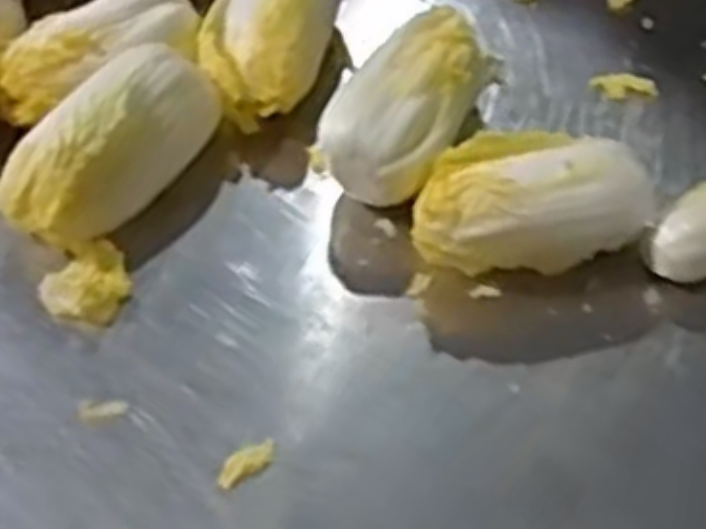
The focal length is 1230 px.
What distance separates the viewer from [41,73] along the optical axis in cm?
82.4

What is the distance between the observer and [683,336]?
71.7 cm

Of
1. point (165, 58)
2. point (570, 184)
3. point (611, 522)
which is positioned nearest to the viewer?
point (611, 522)

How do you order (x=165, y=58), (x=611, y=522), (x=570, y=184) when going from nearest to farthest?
(x=611, y=522) < (x=570, y=184) < (x=165, y=58)

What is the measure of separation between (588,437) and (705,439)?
0.212 feet

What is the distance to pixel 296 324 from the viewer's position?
0.737m

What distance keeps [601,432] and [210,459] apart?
8.44 inches

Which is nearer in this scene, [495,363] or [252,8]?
[495,363]

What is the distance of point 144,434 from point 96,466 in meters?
0.030

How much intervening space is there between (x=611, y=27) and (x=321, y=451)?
40.3 centimetres

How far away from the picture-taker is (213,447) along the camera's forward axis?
0.698 meters

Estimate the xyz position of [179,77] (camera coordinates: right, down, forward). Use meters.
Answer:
(-0.108, -0.119, 0.801)

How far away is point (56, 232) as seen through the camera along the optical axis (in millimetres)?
762

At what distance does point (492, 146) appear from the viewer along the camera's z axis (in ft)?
2.474

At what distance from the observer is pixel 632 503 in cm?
65.4

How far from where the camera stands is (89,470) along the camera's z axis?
0.699 meters

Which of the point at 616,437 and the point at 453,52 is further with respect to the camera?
the point at 453,52

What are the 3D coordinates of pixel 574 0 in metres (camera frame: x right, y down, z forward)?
(0.168, -0.200, 0.915)

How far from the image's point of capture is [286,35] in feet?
2.663

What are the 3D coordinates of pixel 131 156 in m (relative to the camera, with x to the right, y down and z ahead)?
(-0.132, -0.067, 0.779)

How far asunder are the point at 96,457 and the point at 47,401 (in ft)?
0.151

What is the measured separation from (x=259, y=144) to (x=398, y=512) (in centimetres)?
28.5

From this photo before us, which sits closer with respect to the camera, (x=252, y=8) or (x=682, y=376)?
(x=682, y=376)
